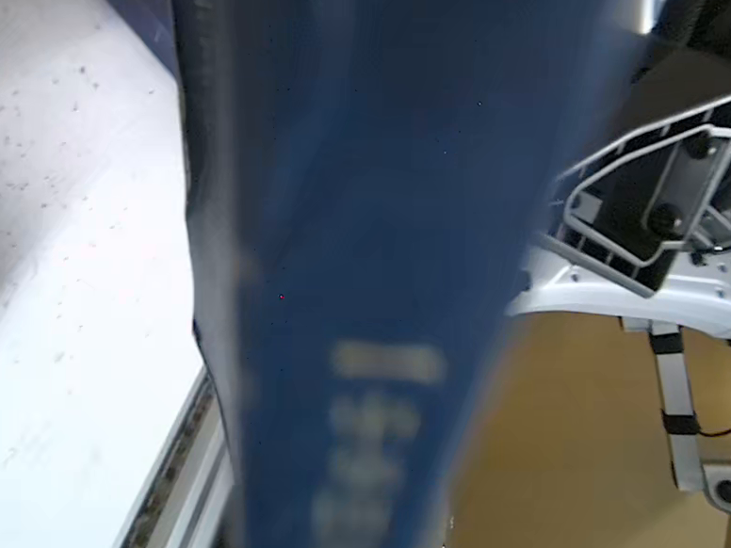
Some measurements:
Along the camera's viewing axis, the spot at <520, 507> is 116 cm out.
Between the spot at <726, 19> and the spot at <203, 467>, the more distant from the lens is the spot at <203, 467>.
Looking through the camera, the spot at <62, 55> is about 25 cm away.
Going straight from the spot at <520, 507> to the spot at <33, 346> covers 105 cm.
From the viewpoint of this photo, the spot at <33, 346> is 23 cm away.
